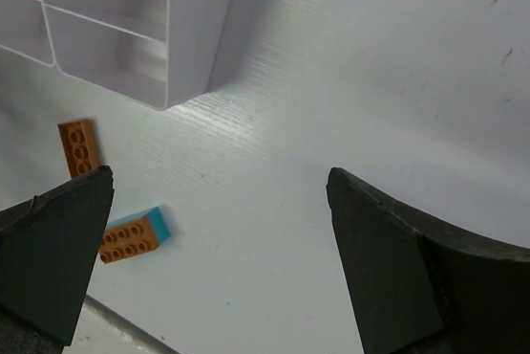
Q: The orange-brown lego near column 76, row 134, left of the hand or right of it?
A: Left, as far as I can tell.
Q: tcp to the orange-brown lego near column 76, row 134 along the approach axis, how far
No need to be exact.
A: It's 15 centimetres.
